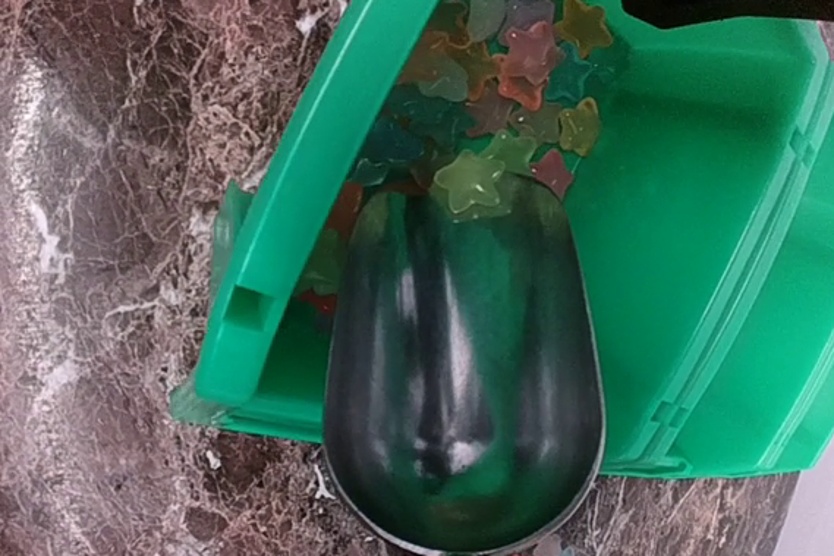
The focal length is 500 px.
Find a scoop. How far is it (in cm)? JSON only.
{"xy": [463, 417], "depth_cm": 8.7}
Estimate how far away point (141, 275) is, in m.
0.145
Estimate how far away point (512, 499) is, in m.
0.084
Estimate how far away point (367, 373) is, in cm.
9.2
